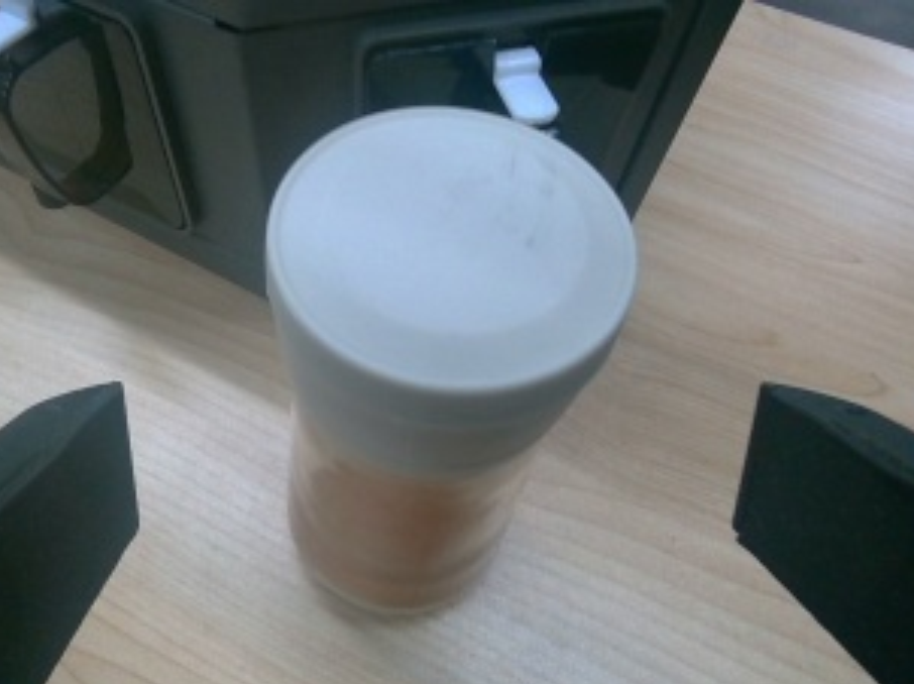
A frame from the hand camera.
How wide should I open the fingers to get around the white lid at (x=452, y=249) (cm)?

Around 4.8cm across.

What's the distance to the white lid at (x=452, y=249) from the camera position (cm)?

I'd say 9.1cm.

